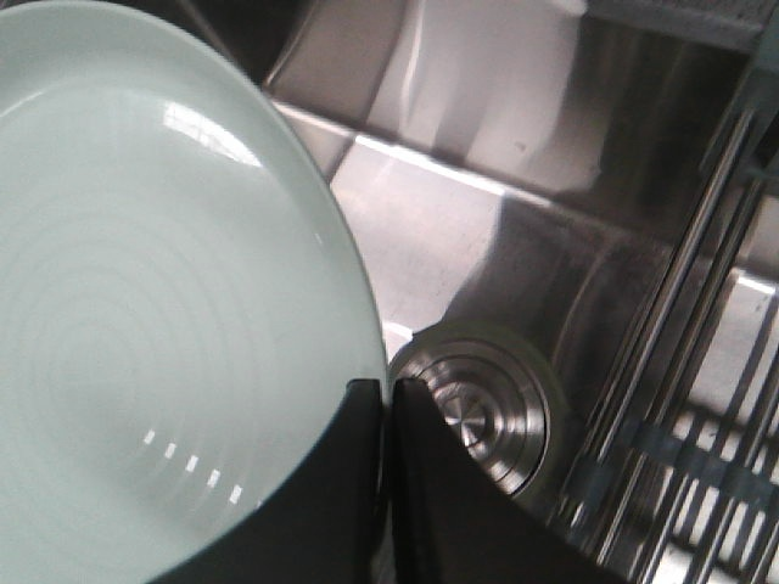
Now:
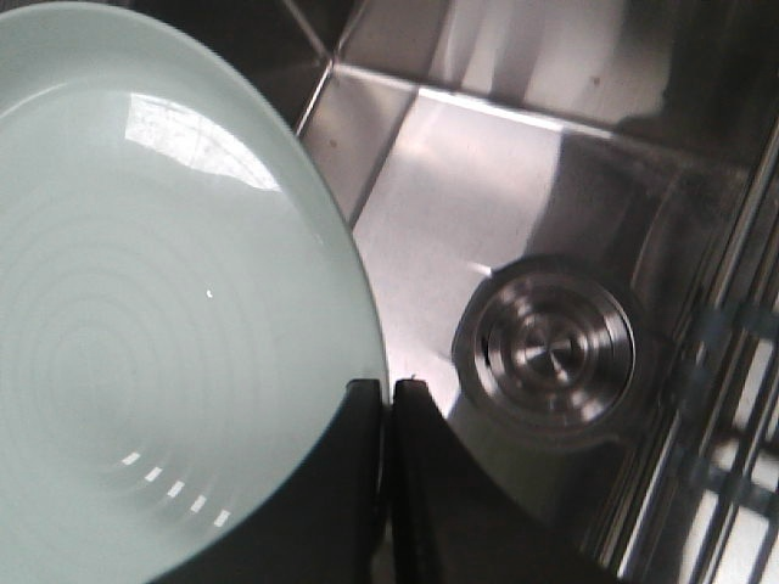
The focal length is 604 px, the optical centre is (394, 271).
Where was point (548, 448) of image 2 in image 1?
hidden
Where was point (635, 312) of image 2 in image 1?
[555, 388]
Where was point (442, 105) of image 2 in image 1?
[380, 155]
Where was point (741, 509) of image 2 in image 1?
out of view
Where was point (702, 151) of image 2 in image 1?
[629, 227]
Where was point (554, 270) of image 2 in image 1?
[477, 337]
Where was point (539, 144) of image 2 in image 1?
[475, 205]
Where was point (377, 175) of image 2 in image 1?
hidden
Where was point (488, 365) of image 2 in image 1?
hidden
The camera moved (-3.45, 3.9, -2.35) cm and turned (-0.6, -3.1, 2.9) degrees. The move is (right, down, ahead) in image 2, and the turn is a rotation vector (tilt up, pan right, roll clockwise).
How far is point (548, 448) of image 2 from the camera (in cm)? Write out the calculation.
Match in image 1: hidden, so can't triangulate
Depth ≈ 41.2 cm
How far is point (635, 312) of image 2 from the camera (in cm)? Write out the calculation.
Match in image 1: (555, 388)
Lens distortion: small
Without the rotation = (555, 388) rotated by (0.6, 3.1, -2.9) degrees = (596, 374)
Disparity in y = 374 - 312 = 62 px
Pixels from centre = 374 - 271 = 103 px
Depth = (focal length · move down - pixels from centre · move ahead) / disparity = (604 · 3.9 - 103 · (-2.35)) / 62 = (2355.6 - (-242.05)) / 62 = 2597.65 / 62 = 41.9 cm
